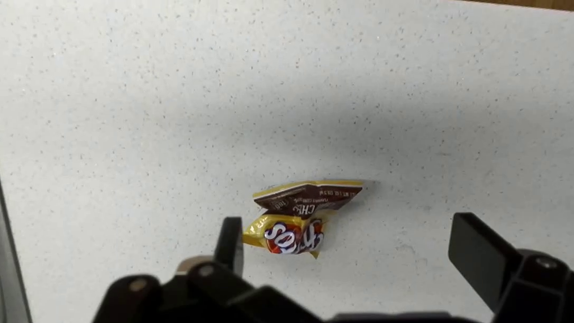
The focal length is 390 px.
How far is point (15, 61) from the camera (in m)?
0.424
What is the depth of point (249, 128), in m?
0.447
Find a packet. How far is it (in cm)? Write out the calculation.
Pixel: (302, 203)
Opposite edges: (297, 253), (306, 181)
Span in pixels = √((306 - 297)² + (253 - 181)²) = 73 px
Real span ≈ 8.4 cm
Depth = focal length × real span / span in pixels = 390 × 8.4 / 73 = 44.9 cm
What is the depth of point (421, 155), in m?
0.454
